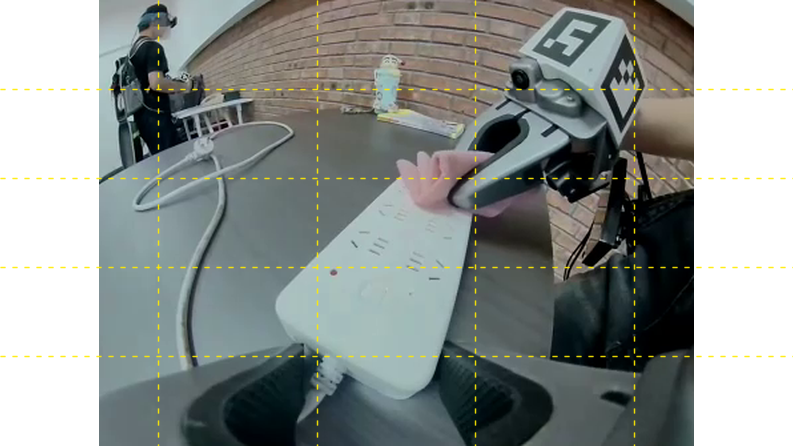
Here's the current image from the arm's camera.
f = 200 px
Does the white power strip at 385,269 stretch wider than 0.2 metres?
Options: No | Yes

No

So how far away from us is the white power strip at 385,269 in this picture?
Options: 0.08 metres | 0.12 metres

0.12 metres

